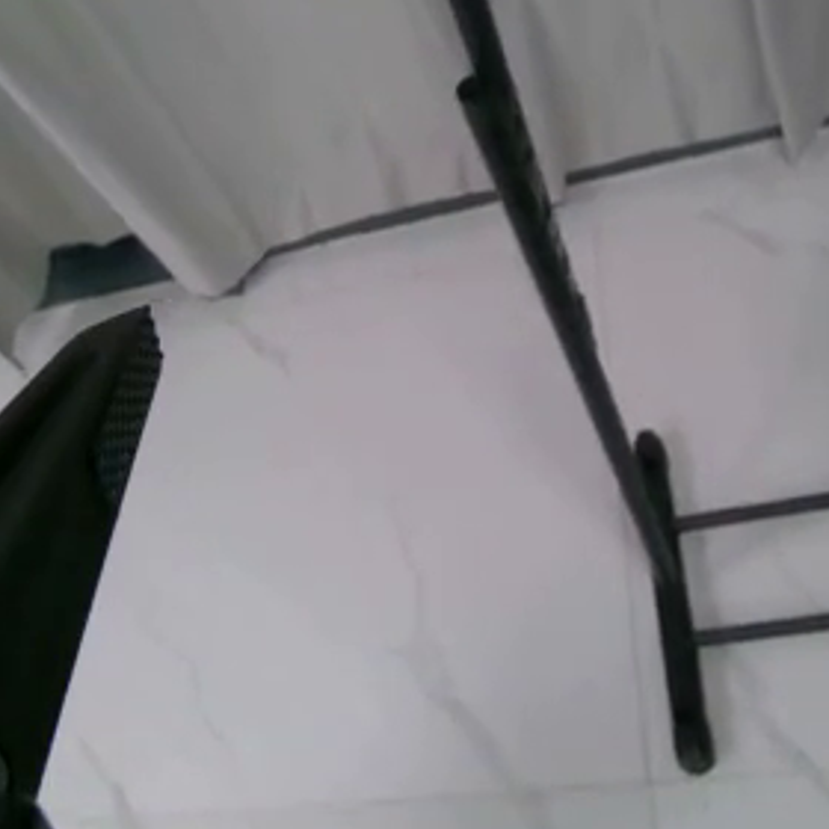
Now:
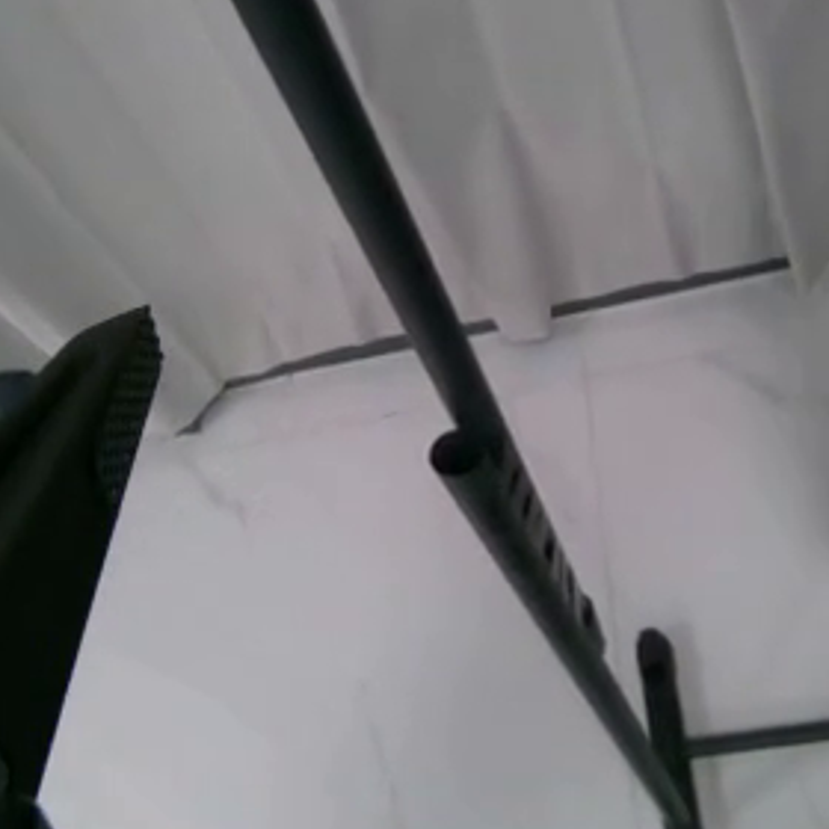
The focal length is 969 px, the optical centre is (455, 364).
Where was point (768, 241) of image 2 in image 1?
[763, 111]
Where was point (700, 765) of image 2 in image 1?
[687, 537]
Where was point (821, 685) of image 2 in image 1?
[799, 474]
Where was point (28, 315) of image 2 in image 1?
[100, 166]
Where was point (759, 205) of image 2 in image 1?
[755, 77]
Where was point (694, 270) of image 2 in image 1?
[696, 138]
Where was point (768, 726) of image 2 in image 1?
[751, 508]
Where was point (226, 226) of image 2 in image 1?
[275, 94]
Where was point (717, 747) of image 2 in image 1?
[703, 522]
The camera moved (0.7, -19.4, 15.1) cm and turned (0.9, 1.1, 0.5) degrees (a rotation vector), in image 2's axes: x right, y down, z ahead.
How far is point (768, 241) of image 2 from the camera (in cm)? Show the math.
In image 1: (763, 111)
Lens distortion: small
Corrected for the turn = (763, 111) rotated by (-0.9, -1.1, -0.5) degrees = (739, 126)
Disparity in y = 126 - 241 = -115 px
Pixels from centre = 126 - 364 = -238 px
Depth = (focal length * move down - pixels from centre * move ahead) / disparity = (969 * (-19.4) - (-238) * 15.1) / (-115) = (-18798.6 - (-3593.8)) / (-115) = -15204.8 / (-115) = 132.2 cm
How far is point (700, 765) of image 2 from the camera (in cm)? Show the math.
In image 1: (687, 537)
Lens distortion: small
Corrected for the turn = (687, 537) rotated by (-0.9, -1.1, -0.5) degrees = (670, 550)
Disparity in y = 550 - 765 = -215 px
Pixels from centre = 550 - 364 = 186 px
Depth = (focal length * move down - pixels from centre * move ahead) / disparity = (969 * (-19.4) - 186 * 15.1) / (-215) = (-18798.6 - 2808.6) / (-215) = -21607.2 / (-215) = 100.5 cm
